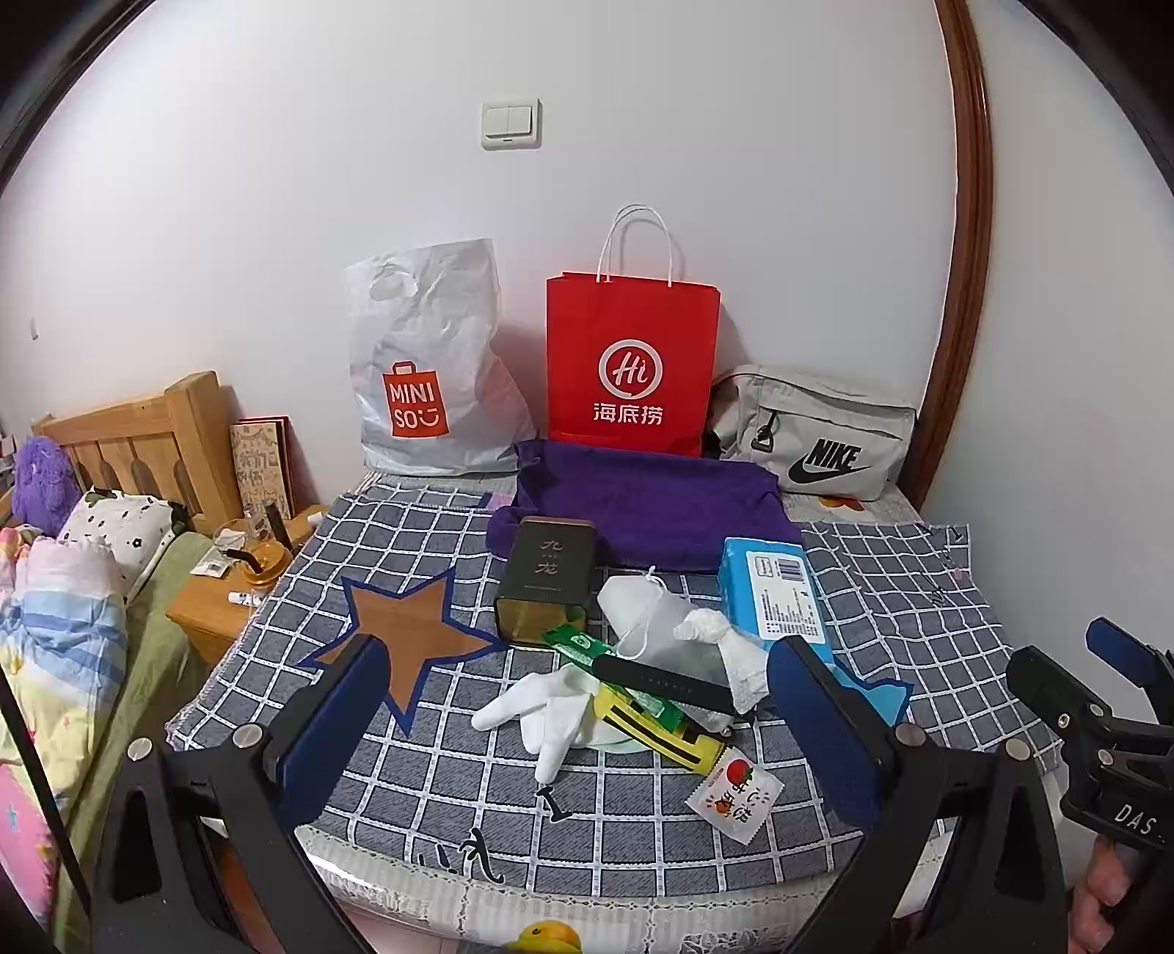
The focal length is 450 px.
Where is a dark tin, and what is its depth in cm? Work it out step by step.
Pixel: (547, 577)
Opposite edges: (501, 577), (592, 588)
Apparent size = sqrt((592 - 501)^2 + (588 - 577)^2) = 92 px
Real size: about 8.0 cm
Distance from the camera = focal length * real size / apparent size = 450 * 8.0 / 92 = 39.1 cm
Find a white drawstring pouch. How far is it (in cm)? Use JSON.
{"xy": [646, 613], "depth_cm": 33.8}
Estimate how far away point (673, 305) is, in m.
0.533
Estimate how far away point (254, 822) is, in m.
0.042
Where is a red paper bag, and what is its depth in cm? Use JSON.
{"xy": [630, 366], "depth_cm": 58.3}
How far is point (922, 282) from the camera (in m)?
0.558
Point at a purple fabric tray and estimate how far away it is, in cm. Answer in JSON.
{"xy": [646, 503], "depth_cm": 59.6}
